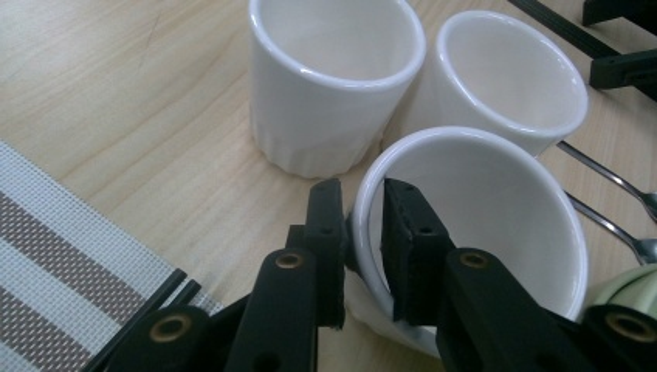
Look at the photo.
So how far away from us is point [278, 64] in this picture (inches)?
4.1
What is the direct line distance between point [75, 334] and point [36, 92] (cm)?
11.1
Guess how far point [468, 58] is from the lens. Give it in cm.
15.0
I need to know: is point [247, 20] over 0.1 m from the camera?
yes
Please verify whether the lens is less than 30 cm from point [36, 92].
yes
